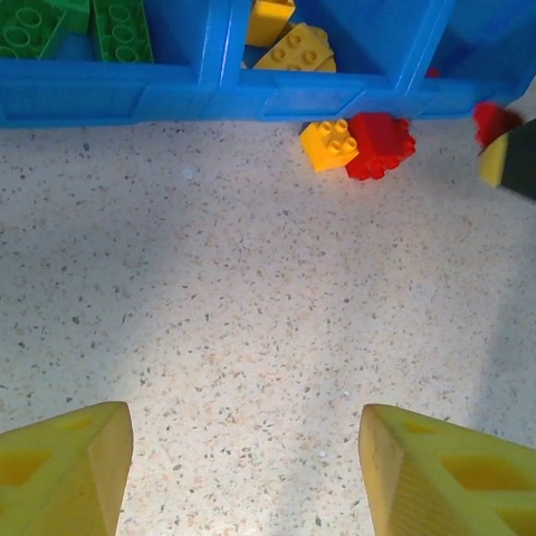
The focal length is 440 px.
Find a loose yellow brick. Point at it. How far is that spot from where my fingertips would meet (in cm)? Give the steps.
Where the fingertips would meet: pixel (244, 427), depth ≈ 9.3 cm
Loose yellow brick: pixel (331, 144), depth ≈ 31.2 cm
Forward = object depth − fingertip depth = 31.2 − 9.3 = 21.9 cm
Right of the fingertips ≈ 6.5 cm
Down from the fingertips ≈ -12.3 cm
Distance = √(forward² + right² + down²) = √(21.9² + 6.5² + (-12.3)²) = 25.9 cm
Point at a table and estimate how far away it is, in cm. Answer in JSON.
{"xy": [218, 314], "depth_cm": 26.0}
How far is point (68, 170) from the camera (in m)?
0.25
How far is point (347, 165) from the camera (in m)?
0.34
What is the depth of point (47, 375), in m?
0.21
